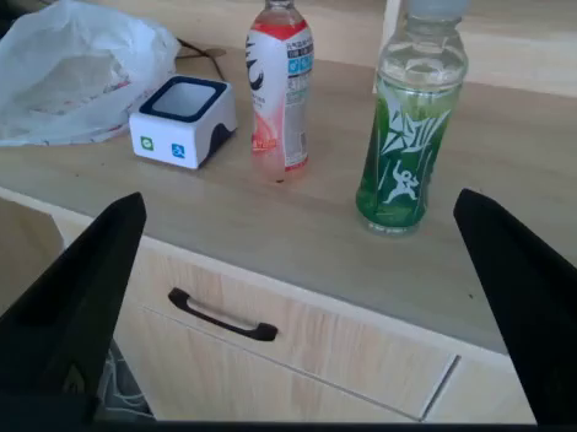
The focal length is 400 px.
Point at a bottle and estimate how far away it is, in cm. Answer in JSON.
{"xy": [424, 61], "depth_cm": 29.2}
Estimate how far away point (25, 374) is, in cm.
6.4
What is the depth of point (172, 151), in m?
0.484
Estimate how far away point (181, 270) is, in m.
0.433
